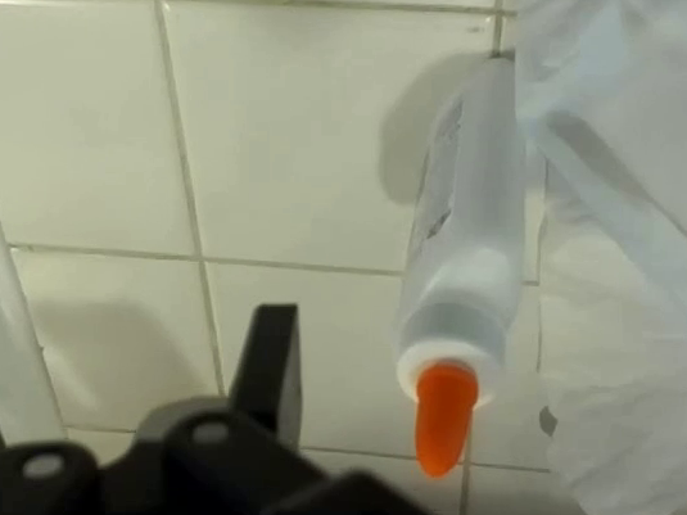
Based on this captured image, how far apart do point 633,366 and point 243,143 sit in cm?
17.5

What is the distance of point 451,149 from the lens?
27.5cm

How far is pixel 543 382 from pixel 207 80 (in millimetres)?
186

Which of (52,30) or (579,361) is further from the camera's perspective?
(579,361)

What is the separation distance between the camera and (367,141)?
13.06 inches

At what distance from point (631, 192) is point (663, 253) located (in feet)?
0.092

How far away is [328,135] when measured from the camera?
0.333m

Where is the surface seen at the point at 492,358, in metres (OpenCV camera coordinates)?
(0.035, 0.024, 0.220)

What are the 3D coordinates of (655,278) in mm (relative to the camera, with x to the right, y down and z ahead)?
(108, 7, 323)

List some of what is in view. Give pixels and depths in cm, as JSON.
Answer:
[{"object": "glue bottle", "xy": [469, 244], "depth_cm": 23.3}]

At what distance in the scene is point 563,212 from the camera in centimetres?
33.1

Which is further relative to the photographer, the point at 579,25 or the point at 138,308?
the point at 138,308

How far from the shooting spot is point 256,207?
0.360 metres

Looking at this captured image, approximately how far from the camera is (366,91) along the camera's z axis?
318mm

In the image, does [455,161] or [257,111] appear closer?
[455,161]

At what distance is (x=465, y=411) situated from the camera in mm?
217

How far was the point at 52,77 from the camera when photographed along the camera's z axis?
338mm

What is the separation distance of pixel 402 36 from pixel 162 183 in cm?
11.4
